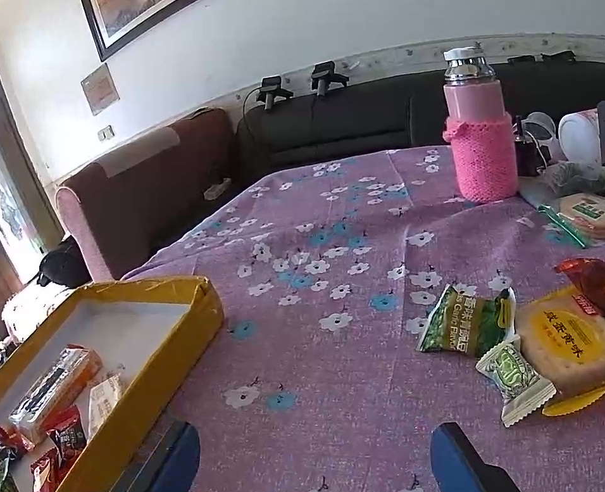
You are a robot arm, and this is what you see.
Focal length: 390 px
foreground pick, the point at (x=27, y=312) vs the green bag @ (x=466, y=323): The green bag @ (x=466, y=323).
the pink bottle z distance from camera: 15.3 inches.
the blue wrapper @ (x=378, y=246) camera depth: Blue wrapper not found.
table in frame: Y.
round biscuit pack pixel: (x=571, y=347)
